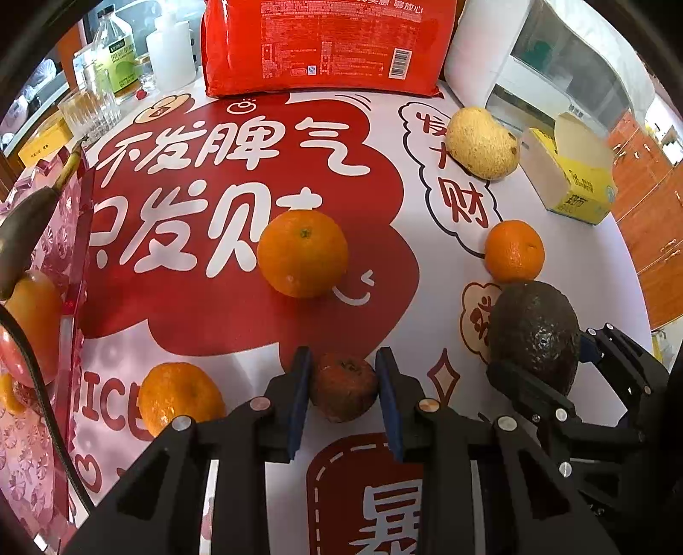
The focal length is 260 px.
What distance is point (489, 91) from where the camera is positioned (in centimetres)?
19.4

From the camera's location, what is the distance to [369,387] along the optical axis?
0.344 feet

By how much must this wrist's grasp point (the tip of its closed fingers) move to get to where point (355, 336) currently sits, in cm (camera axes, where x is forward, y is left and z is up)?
(0.6, -0.8, 1.0)

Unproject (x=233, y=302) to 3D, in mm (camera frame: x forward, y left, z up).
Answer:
(135, 58, -7)

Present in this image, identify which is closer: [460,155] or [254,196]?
[254,196]

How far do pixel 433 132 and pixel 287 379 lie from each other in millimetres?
265

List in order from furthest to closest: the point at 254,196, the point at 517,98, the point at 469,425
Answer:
the point at 517,98, the point at 254,196, the point at 469,425

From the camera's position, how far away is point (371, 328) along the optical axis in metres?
0.139

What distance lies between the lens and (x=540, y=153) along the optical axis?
198 mm

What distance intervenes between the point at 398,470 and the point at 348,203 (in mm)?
165

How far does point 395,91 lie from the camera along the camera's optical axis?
248 millimetres

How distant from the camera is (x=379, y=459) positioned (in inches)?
4.42

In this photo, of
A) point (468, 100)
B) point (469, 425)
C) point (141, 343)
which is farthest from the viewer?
point (468, 100)

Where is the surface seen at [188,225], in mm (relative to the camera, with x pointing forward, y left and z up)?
(150, 100, 43)

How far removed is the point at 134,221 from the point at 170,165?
0.198 feet

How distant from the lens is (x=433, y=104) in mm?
258

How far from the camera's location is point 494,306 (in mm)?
130

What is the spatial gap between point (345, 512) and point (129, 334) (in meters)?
0.156

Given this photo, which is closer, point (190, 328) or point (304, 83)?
point (190, 328)

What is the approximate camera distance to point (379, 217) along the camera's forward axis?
6.65 inches

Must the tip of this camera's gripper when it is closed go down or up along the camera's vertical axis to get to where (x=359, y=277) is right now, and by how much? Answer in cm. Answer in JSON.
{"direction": "up", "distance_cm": 4.2}

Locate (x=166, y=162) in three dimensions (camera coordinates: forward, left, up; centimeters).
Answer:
(17.1, 15.0, 11.0)

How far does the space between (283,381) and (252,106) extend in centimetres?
26.1

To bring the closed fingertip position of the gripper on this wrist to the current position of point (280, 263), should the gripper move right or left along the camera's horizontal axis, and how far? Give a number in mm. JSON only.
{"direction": "left", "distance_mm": 27}

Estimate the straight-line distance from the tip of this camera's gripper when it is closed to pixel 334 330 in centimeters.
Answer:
1.5

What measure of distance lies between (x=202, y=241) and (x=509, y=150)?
0.237 metres

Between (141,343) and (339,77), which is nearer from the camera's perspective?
(141,343)
